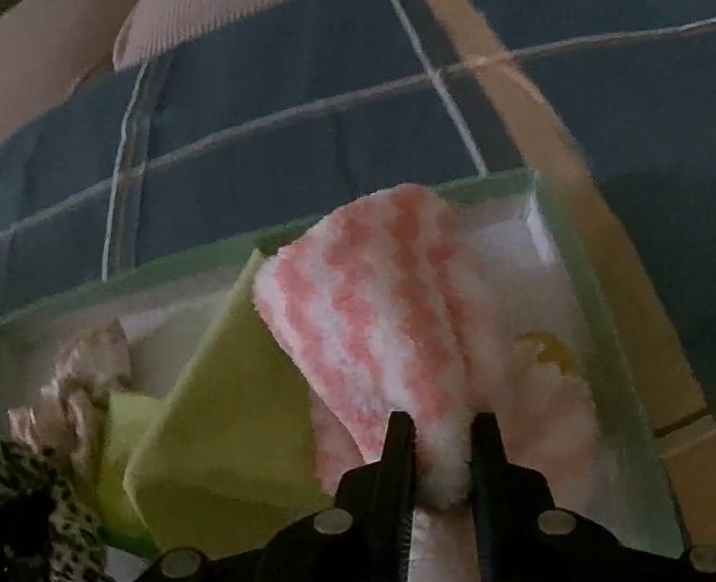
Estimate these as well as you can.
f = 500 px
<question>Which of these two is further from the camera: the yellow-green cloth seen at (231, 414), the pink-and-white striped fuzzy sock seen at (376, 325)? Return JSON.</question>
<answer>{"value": "yellow-green cloth"}</answer>
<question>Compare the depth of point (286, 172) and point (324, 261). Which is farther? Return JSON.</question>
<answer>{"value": "point (286, 172)"}</answer>
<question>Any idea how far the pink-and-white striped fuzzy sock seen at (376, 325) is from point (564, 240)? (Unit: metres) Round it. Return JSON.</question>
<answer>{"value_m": 0.09}</answer>
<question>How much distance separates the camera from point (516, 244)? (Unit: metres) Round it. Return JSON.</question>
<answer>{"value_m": 0.20}</answer>
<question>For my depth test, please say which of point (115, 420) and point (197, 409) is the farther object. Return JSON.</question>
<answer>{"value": "point (115, 420)"}</answer>
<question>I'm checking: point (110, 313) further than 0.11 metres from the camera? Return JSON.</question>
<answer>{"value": true}</answer>
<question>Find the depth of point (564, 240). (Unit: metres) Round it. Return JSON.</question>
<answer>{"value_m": 0.17}</answer>
